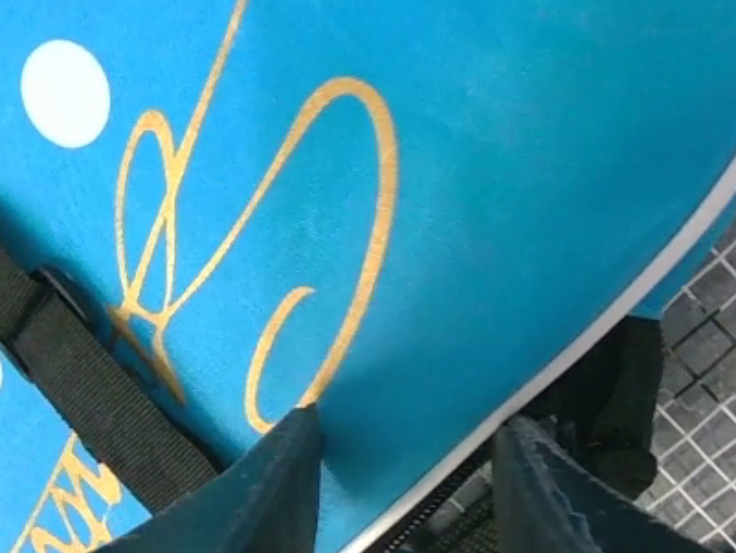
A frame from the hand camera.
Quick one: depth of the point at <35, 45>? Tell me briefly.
The distance from the camera to the point at <35, 45> is 5.9 inches.
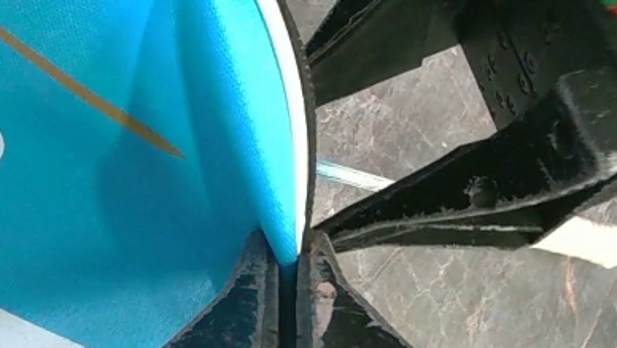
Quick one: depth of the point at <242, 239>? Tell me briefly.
The distance from the camera to the point at <242, 239> is 5.4 inches.
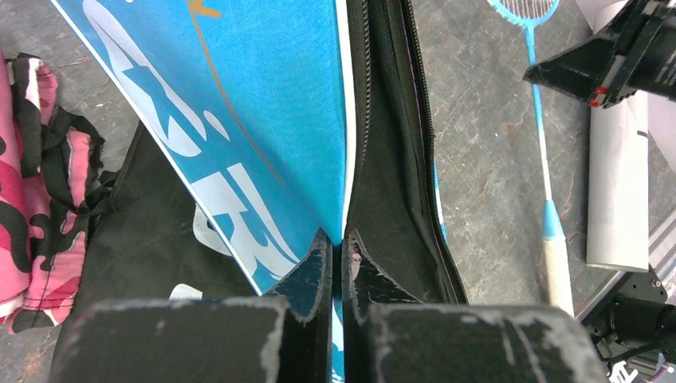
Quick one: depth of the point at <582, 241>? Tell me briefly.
The distance from the camera to the point at <582, 241> is 19.4 inches.
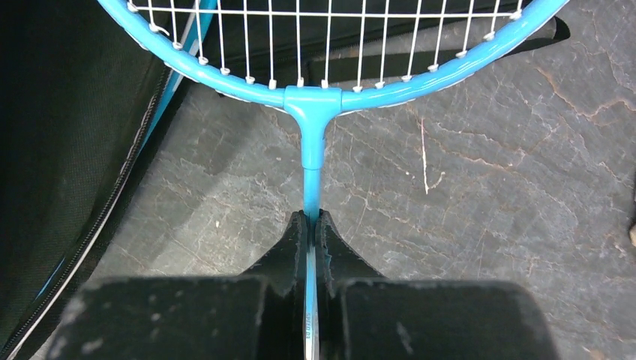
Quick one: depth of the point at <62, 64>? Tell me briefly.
The distance from the camera to the point at <62, 64> is 8.4 inches.
